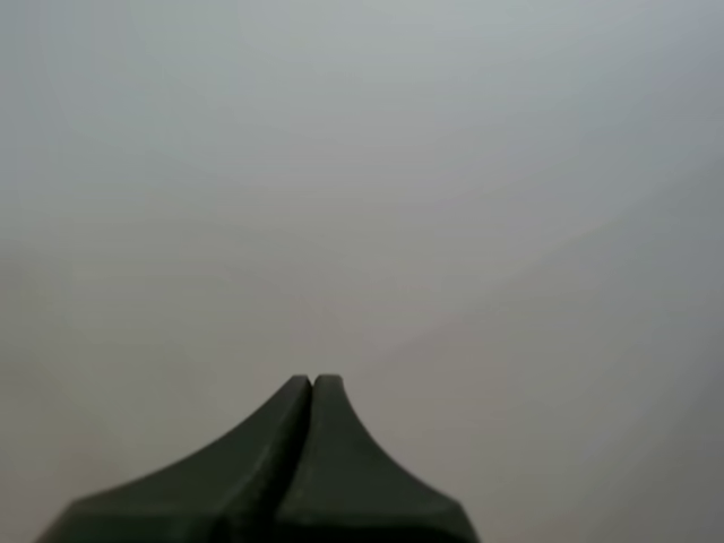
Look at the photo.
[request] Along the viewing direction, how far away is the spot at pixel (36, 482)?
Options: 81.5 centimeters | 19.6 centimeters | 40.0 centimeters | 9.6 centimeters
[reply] 40.0 centimeters
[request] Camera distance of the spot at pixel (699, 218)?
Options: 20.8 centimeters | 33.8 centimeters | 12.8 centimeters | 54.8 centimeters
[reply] 33.8 centimeters
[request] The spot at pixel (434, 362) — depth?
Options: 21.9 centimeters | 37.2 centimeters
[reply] 37.2 centimeters
